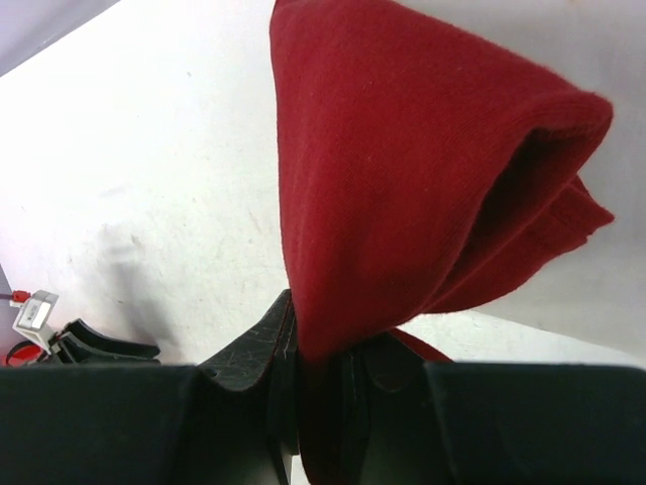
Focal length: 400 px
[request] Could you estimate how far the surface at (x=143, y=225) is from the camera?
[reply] roughly 50.6 cm
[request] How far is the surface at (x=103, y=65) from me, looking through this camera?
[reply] roughly 44.7 cm
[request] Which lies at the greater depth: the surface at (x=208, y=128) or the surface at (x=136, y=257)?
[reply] the surface at (x=136, y=257)
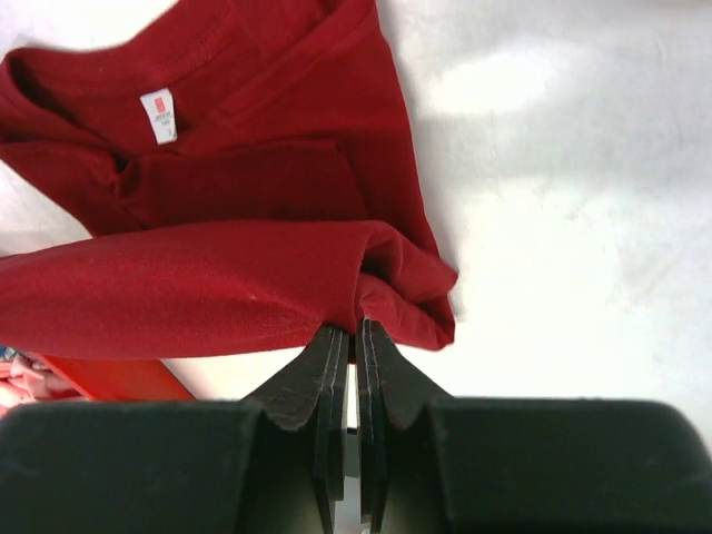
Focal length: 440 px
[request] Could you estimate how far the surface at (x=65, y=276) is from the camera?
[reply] roughly 17.9 cm
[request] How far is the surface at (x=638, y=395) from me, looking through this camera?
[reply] roughly 31.1 cm
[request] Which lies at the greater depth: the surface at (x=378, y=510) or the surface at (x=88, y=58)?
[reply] the surface at (x=88, y=58)
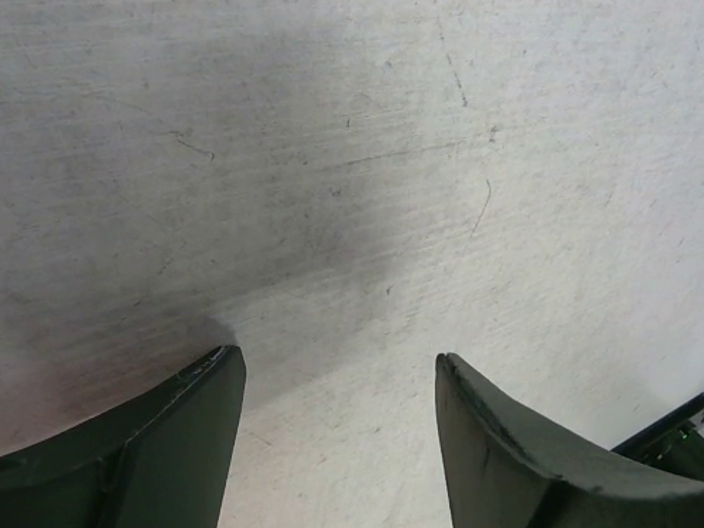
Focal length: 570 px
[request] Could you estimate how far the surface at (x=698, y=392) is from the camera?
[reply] roughly 50.8 cm
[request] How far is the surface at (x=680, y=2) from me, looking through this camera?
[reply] roughly 16.6 cm
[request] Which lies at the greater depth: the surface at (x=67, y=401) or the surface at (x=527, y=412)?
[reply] the surface at (x=67, y=401)
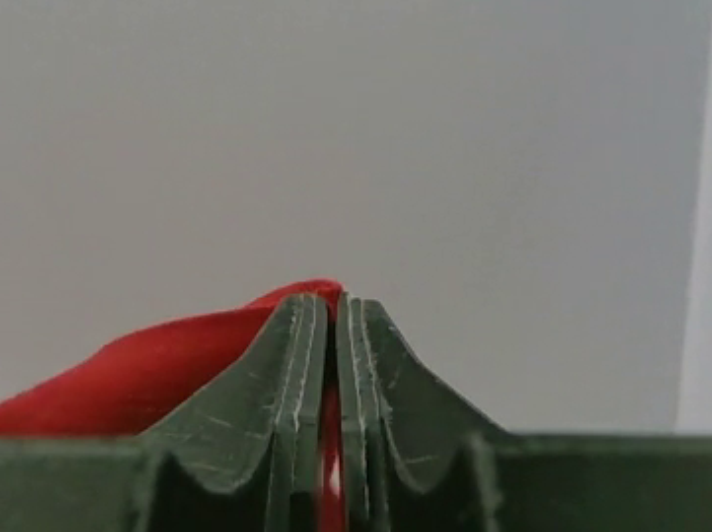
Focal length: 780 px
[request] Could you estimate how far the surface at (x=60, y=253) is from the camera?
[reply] roughly 78.2 cm
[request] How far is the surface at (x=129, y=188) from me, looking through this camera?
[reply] roughly 75.0 cm
